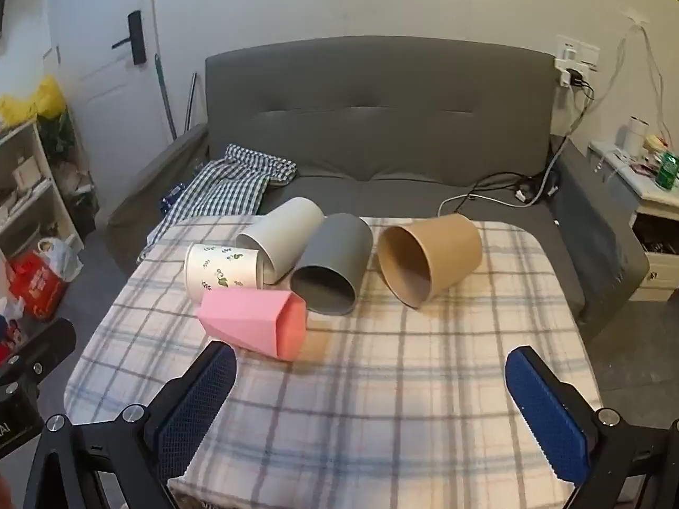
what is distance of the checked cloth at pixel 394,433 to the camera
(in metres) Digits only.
0.237
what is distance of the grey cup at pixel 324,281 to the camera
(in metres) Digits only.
0.358
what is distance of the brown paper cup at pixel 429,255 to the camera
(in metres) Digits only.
0.296
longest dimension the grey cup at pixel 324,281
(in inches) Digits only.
4.4
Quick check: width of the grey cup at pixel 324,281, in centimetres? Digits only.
6.5
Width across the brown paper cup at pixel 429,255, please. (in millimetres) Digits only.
74
